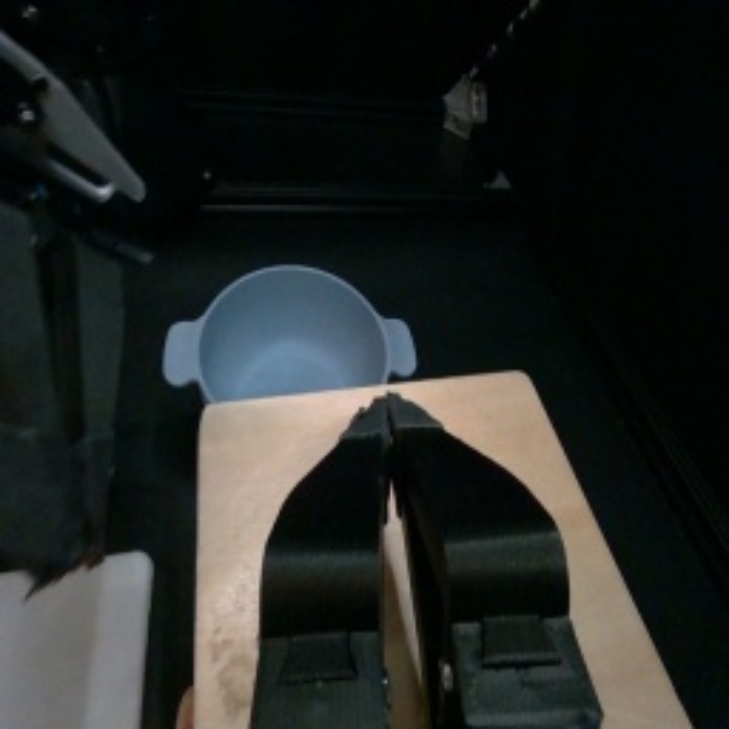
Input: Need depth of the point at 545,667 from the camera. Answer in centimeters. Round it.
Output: 7 centimeters.
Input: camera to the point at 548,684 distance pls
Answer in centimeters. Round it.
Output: 7 centimeters.
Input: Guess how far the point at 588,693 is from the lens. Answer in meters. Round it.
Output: 0.07 meters.
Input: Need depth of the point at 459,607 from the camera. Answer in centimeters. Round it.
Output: 7 centimeters.
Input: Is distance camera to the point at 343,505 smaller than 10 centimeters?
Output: Yes.
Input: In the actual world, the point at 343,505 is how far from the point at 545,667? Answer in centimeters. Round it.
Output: 4 centimeters.
